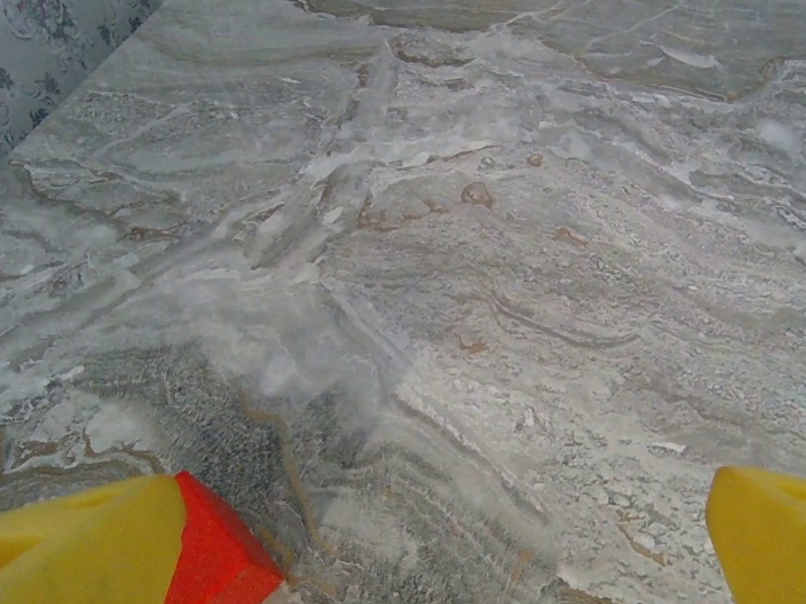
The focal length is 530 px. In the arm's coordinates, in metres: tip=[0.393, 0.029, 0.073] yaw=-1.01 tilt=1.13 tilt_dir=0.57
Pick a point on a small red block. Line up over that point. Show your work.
Small red block: at (226, 573)
Going straight down, the gripper lands at: (446, 574)
Offset right in the image: about -0.047 m
Offset up in the image: about -0.006 m
Image right, in the arm's axes = (cos(yaw), sin(yaw)) = (cos(-1.01), sin(-1.01)) = (0.532, -0.847)
Image up, in the arm's axes = (-sin(yaw), cos(yaw)) = (0.847, 0.532)
Move = offset right * image right + offset up * image up = -0.047 * (0.532, -0.847) + (-0.006) * (0.847, 0.532) = (-0.030, 0.037) m
New position = tip + move = (0.393, 0.029) + (-0.030, 0.037) = (0.363, 0.066) m
Length of the move = sqrt((-0.030)^2 + 0.037^2) = 0.048 m
Lined up before moving (within 0.02 m)? 0.048 >= 0.02, so no
